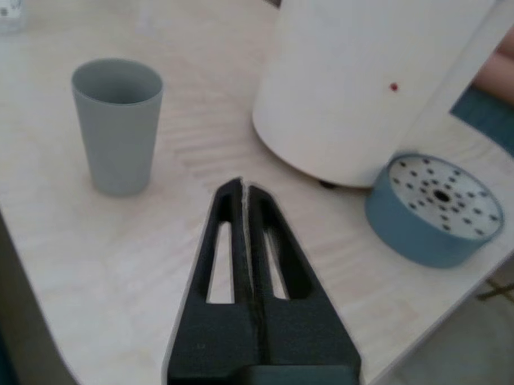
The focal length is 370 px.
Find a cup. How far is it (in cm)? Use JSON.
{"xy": [119, 129], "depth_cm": 31.1}
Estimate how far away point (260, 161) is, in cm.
44.8
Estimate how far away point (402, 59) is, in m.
0.311
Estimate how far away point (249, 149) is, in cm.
46.4
